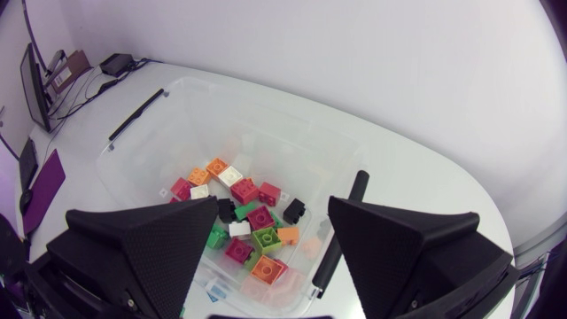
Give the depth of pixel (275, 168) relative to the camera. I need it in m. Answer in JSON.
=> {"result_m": 0.290}
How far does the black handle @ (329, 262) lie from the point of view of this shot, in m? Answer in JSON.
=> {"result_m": 0.121}
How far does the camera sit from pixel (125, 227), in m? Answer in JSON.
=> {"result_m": 0.043}
